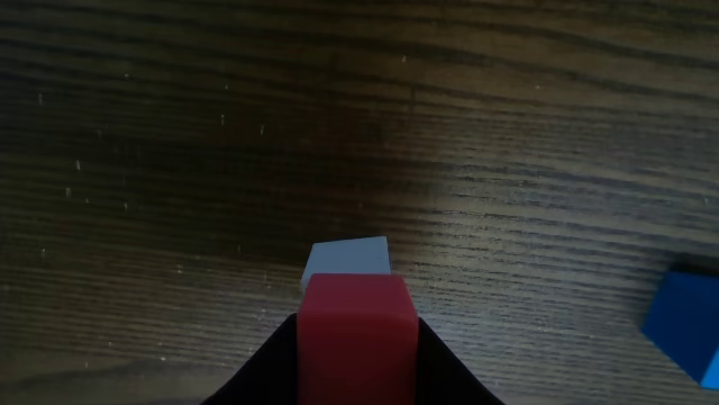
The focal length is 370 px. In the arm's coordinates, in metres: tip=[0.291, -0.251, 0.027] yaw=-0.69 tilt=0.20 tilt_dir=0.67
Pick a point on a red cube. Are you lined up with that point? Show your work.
Red cube: at (358, 331)
Where the gripper would land: (352, 338)
Gap right in the image ≈ 0.002 m
Gap up in the image ≈ 0.012 m
Image right, in the arm's axes = (cos(yaw), sin(yaw)) = (cos(-0.69), sin(-0.69)) = (0.771, -0.637)
Image up, in the arm's axes = (-sin(yaw), cos(yaw)) = (0.637, 0.771)
Move = gap right × image right + gap up × image up = 0.002 × (0.771, -0.637) + 0.012 × (0.637, 0.771) = (0.009, 0.008) m
Goal = tip + move = (0.291, -0.251) + (0.009, 0.008) = (0.300, -0.243) m
Distance to move = √(0.009² + 0.008²) = 0.012 m
Lined up (within 0.02 m)? 0.012 < 0.02, so yes
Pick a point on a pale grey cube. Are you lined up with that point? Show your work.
Pale grey cube: at (349, 258)
Where the gripper would land: (352, 338)
Gap right in the image ≈ -0.002 m
Gap up in the image ≈ 0.010 m
Image right, in the arm's axes = (cos(yaw), sin(yaw)) = (cos(-0.69), sin(-0.69)) = (0.771, -0.637)
Image up, in the arm's axes = (-sin(yaw), cos(yaw)) = (0.637, 0.771)
Move = gap right × image right + gap up × image up = -0.002 × (0.771, -0.637) + 0.010 × (0.637, 0.771) = (0.005, 0.009) m
Goal = tip + move = (0.291, -0.251) + (0.005, 0.009) = (0.296, -0.242) m
Distance to move = √(0.005² + 0.009²) = 0.010 m
Lined up (within 0.02 m)? 0.010 < 0.02, so yes
